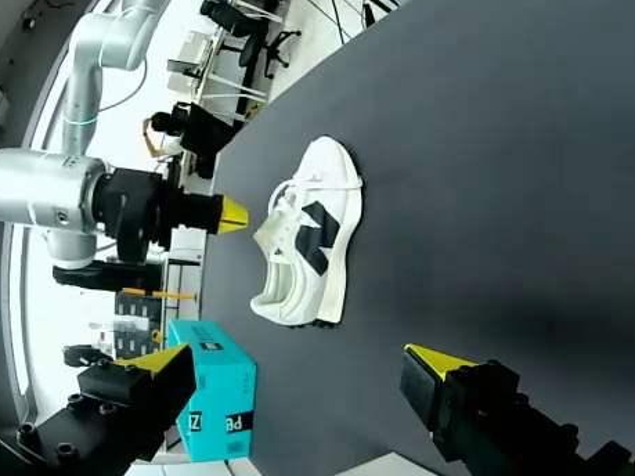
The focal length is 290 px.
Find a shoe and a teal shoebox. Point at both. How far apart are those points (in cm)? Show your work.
Shoe: pixel (316, 211), depth: about 40.0 cm
Teal shoebox: pixel (216, 415), depth: about 56.4 cm
Offset in the image plane: about 49.1 cm
Depth offset = 56.4 - 40.0 = 16.4 cm
Total distance = sqrt(offset in the image plane^2 + depth offset^2) = sqrt(49.1^2 + 16.4^2) = 51.8 cm
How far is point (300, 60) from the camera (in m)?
2.460
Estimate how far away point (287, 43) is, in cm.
285.8
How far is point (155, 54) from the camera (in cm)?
298.5
